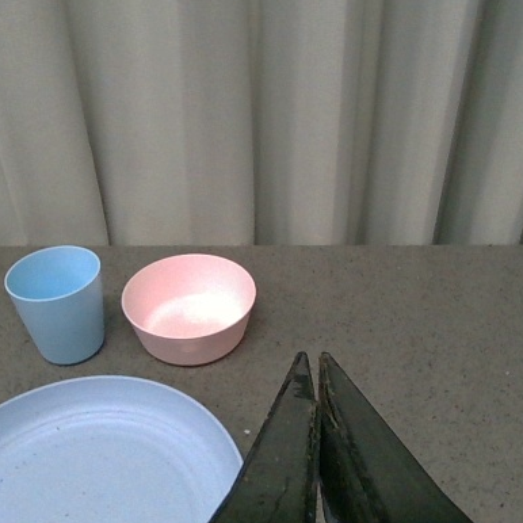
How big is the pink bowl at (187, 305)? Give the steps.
Actual size: about 11.3 cm
Opposite edges: (123, 309), (249, 309)
Size in the image = 249 - 123 = 126 px
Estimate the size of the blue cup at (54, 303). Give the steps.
Actual size: about 10.1 cm
Opposite edges: (49, 248), (60, 363)
Size in the image = sqrt((60 - 49)^2 + (363 - 248)^2) = 116 px
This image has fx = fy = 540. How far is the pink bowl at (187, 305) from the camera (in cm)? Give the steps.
Depth = focal length * actual size / size in the image = 540 * 11.3 / 126 = 48.4 cm
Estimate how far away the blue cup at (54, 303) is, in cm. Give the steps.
Depth = focal length * actual size / size in the image = 540 * 10.1 / 116 = 47.0 cm
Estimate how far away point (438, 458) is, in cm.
38.9
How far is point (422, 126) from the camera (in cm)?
57.4
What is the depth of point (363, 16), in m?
0.524
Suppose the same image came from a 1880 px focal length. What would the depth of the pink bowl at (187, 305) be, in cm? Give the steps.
Depth = focal length * actual size / size in the image = 1880 * 11.3 / 126 = 168.6 cm
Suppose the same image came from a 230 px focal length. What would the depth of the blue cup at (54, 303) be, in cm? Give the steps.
Depth = focal length * actual size / size in the image = 230 * 10.1 / 116 = 20.0 cm
